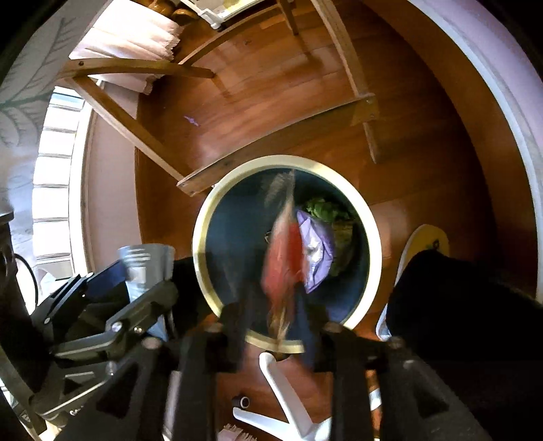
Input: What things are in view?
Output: bin, purple wrapper, blurry red item, slipper, wooden frame, gripper
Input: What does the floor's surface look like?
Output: It is reddish-brown with a wood-plank look.
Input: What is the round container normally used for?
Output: holding trash
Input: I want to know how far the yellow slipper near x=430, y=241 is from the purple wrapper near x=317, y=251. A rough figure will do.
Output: 237 mm.
